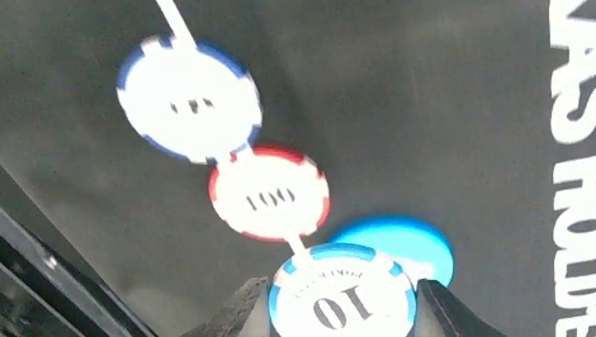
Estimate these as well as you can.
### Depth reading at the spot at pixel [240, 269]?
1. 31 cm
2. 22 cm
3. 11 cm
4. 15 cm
2

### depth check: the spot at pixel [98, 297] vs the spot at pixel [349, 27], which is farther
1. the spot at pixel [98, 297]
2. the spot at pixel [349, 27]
1

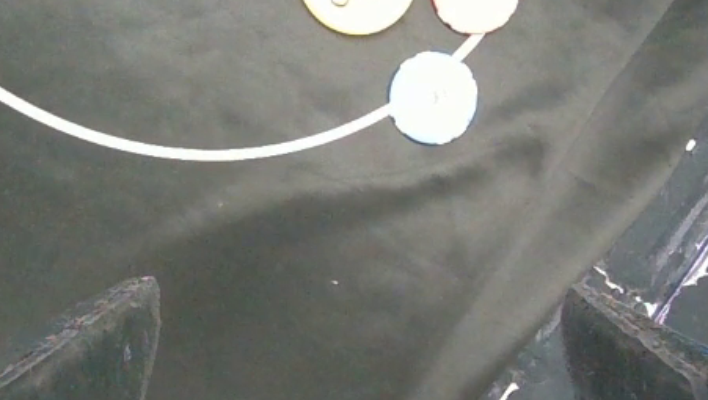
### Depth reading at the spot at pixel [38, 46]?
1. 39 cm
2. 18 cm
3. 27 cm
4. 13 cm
3

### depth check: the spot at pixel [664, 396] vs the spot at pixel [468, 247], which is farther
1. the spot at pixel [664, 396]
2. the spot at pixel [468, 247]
2

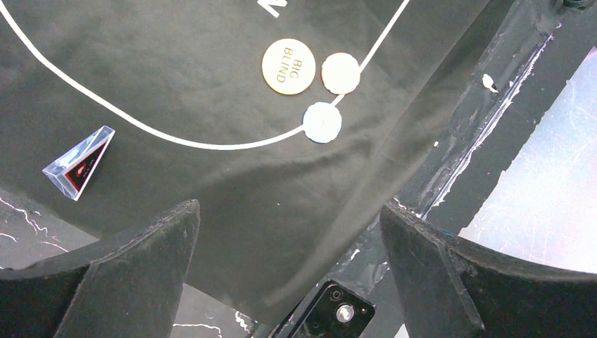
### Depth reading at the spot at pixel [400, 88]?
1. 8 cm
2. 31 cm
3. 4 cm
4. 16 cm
2

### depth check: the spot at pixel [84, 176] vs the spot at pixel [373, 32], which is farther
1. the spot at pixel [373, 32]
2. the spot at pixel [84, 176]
1

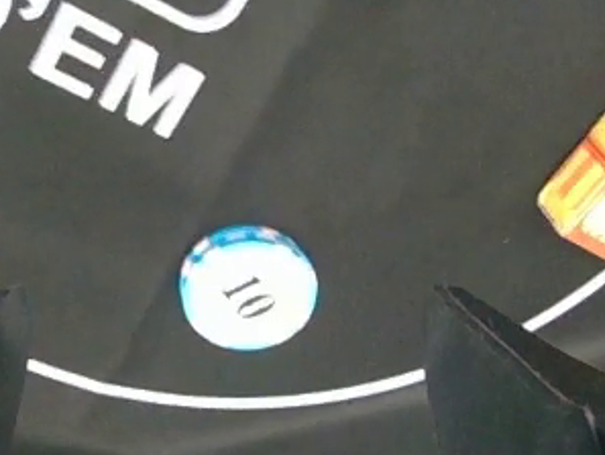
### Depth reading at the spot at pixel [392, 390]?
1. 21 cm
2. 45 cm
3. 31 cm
3

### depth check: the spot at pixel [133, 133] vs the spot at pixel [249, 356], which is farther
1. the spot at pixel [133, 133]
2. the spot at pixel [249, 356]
2

